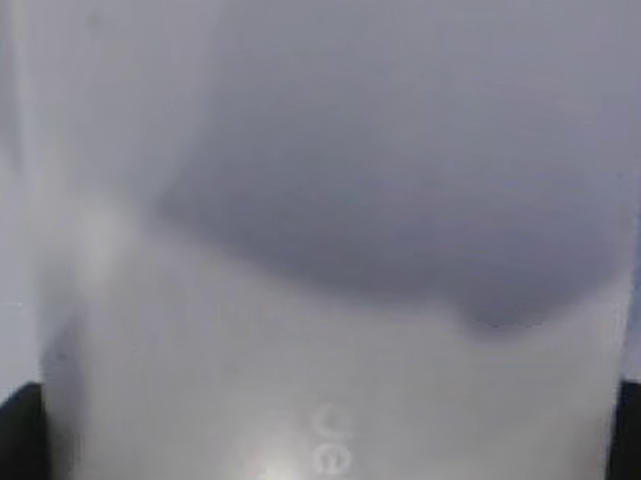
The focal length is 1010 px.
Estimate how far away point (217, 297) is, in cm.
10.3
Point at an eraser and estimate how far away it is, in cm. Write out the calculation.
Location: (332, 188)
Edge pixels: (40, 289), (627, 289)
Size in the image = 627 - 40 = 587 px
Real size ≈ 6.0 cm
Depth = focal length · real size / size in the image = 1010 · 6.0 / 587 = 10.3 cm
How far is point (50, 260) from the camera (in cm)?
10.2
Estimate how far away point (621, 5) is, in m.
0.097
